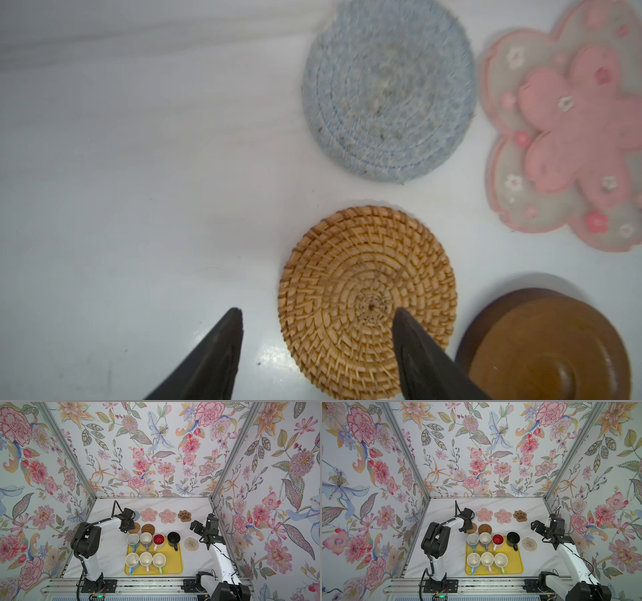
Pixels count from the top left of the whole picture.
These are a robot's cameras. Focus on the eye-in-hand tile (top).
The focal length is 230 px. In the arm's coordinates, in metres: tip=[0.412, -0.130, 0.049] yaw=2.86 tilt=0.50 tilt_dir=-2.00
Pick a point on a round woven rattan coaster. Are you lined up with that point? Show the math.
Round woven rattan coaster: pixel (368, 273)
Going straight down, the gripper lands at: (310, 291)
Offset right in the picture ~ 0.034 m
Offset up in the picture ~ 0.009 m
Picture right, in the arm's axes = (cos(yaw), sin(yaw)) = (cos(2.86), sin(2.86)) = (-0.961, 0.278)
Picture up, in the arm's axes = (-sin(yaw), cos(yaw)) = (-0.278, -0.961)
Move = offset right * picture right + offset up * picture up = 0.034 * (-0.961, 0.278) + 0.009 * (-0.278, -0.961) = (-0.035, 0.001) m
Goal = tip + move = (0.412, -0.130) + (-0.035, 0.001) = (0.377, -0.129) m
Distance to move = sqrt((-0.035)**2 + 0.001**2) = 0.035 m
Lined up (within 0.02 m)? 0.035 >= 0.02, so no
